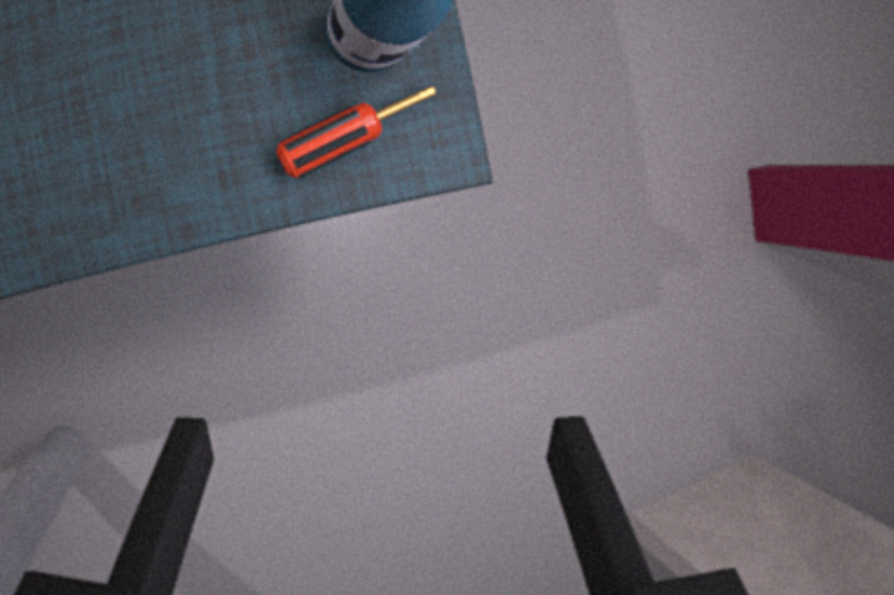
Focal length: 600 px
<question>Calculate the end-effector-frame translation, excluding approach, that aligns the gripper with the bottle. Report lengths in centimeters. Number only. Count right and up as positive.</question>
<answer>0.5, 8.0</answer>
<question>Relative to the TCP, is the screwdriver off to the right? (yes/no)</question>
<answer>No</answer>
<question>What advance is still needed to bring the fingertips level with the bottle in centimeters? Number only.</question>
<answer>20.5</answer>
<question>How far back from the lens is pixel (268, 18) in centimeters? Number only.</question>
<answer>34.8</answer>
<question>What translation, sideways and vertical only, points the jaws at pixel (268, 18) in centimeters? Number only. Use signs: + is right and up.</question>
<answer>-6.9, 7.3</answer>
<question>Check whether pixel (469, 145) lies right of the TCP. (yes/no)</question>
<answer>Yes</answer>
<question>Let me know the depth of the screwdriver. Report lengths in centimeters. Number only.</question>
<answer>34.4</answer>
